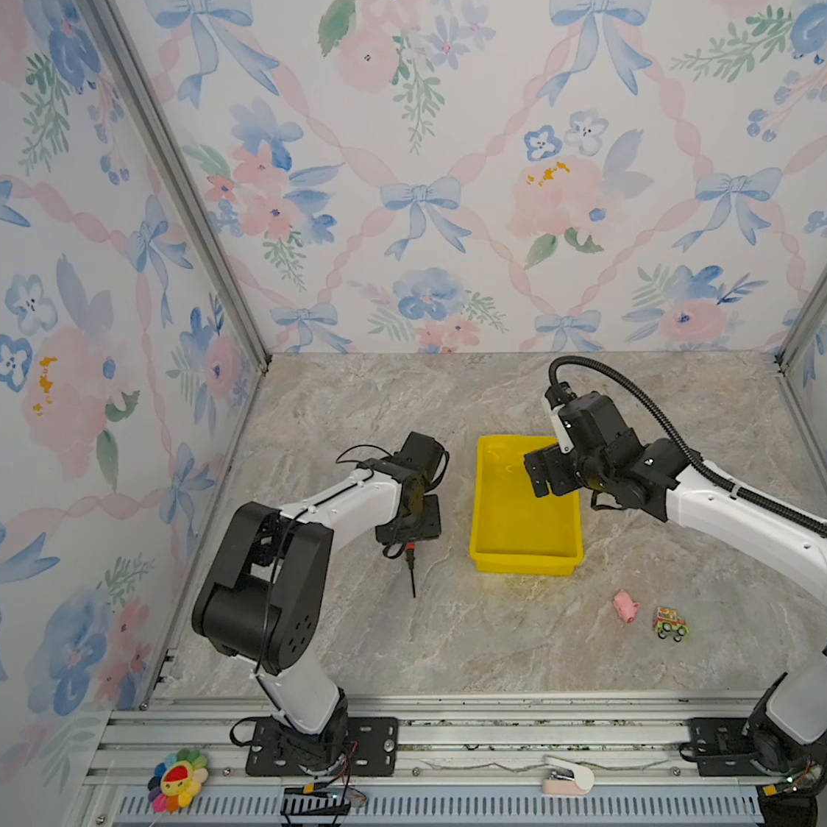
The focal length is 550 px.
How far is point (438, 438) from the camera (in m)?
1.084
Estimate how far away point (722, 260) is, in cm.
107.2
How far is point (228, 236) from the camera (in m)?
1.023
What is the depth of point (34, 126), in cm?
64.1
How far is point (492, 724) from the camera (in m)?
0.786
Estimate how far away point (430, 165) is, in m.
0.929
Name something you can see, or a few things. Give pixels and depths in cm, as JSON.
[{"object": "rainbow flower toy", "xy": [180, 777], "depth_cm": 72.4}, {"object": "pink pig toy", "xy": [623, 603], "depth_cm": 86.0}, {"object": "white pink clip toy", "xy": [563, 778], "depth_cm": 71.5}, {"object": "aluminium rail frame", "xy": [462, 760], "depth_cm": 75.4}, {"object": "colourful toy car", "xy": [666, 622], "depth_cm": 84.0}]
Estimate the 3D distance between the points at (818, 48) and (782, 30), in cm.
6.4
